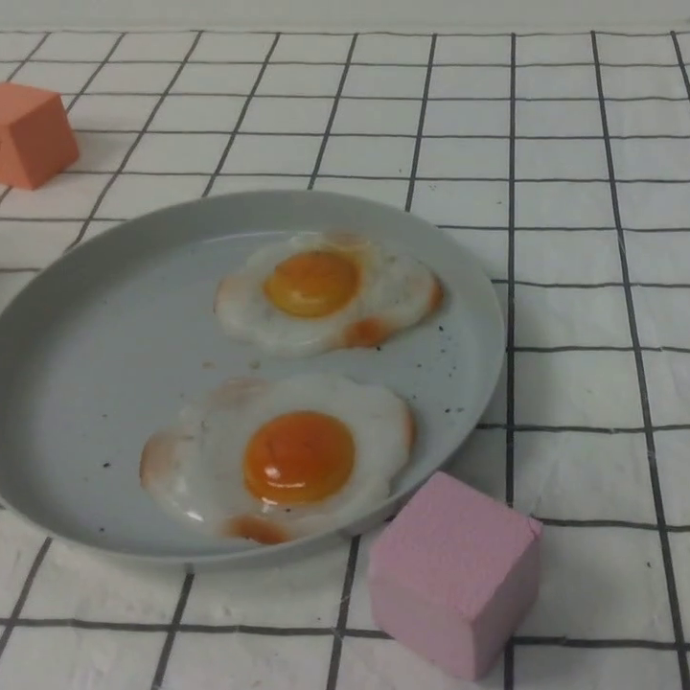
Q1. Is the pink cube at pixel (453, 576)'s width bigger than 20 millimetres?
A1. yes

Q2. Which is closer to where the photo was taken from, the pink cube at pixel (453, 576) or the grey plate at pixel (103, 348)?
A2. pink cube

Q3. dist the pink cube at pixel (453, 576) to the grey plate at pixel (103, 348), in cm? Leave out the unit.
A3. 18.3

